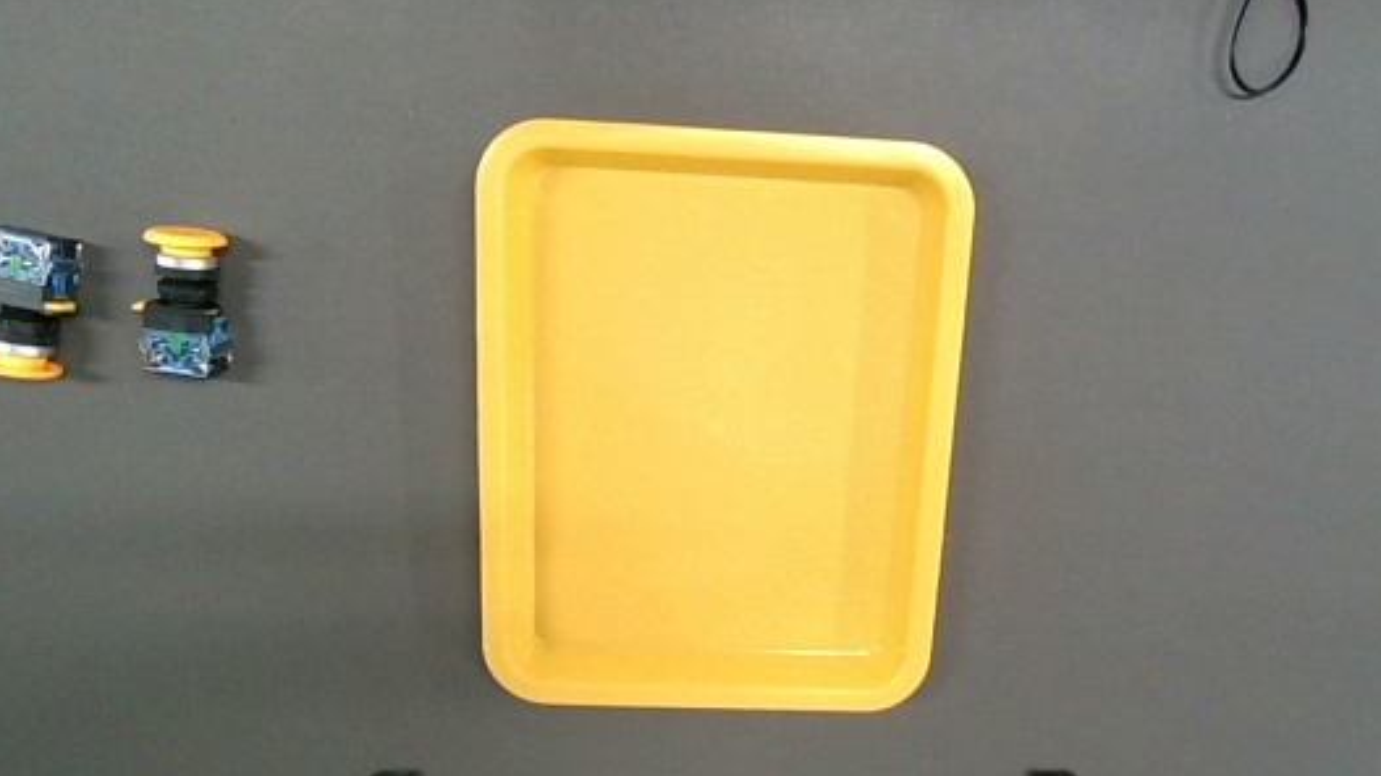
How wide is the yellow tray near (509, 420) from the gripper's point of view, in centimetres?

I'd say 26.7 cm.

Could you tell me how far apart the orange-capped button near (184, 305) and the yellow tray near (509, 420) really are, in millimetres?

Approximately 185 mm.

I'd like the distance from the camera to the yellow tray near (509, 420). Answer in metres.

Somewhere near 0.567 m.

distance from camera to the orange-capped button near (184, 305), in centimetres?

Depth: 54.8 cm.

